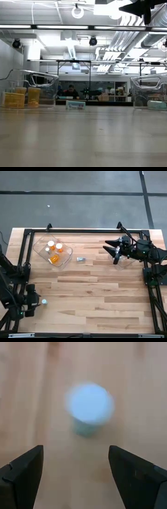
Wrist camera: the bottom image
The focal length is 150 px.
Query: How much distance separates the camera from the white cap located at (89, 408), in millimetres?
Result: 96 mm
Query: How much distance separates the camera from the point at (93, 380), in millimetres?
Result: 170 mm
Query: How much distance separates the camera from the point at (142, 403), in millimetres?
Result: 169 mm
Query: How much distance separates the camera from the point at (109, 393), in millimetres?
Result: 168 mm
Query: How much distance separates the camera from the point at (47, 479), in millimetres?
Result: 142 mm
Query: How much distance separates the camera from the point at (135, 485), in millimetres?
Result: 78 mm
